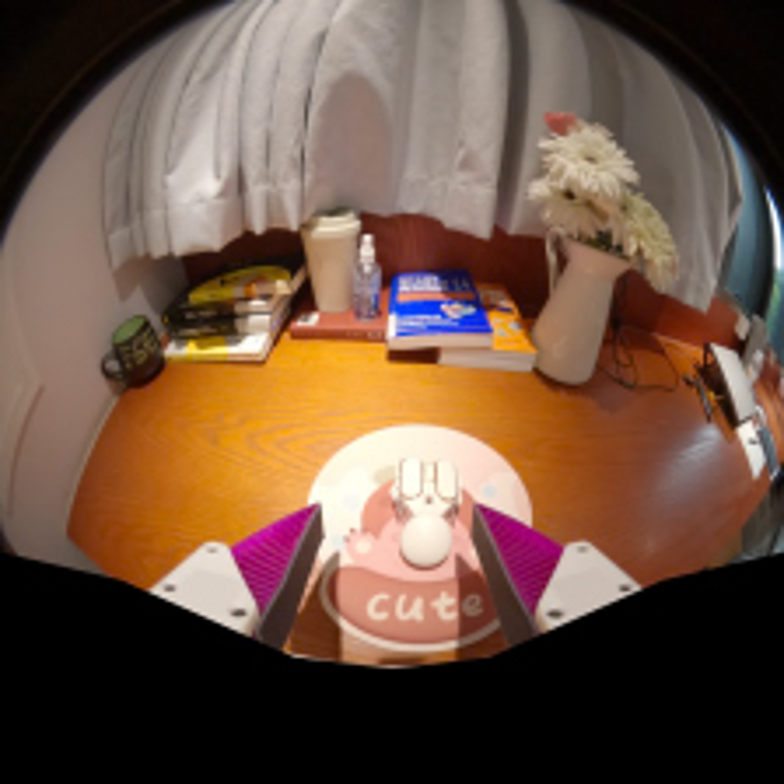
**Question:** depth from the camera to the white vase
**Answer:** 38.2 cm.

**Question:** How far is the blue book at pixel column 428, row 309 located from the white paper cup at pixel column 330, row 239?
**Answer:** 18.0 cm.

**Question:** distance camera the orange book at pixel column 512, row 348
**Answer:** 41.9 cm.

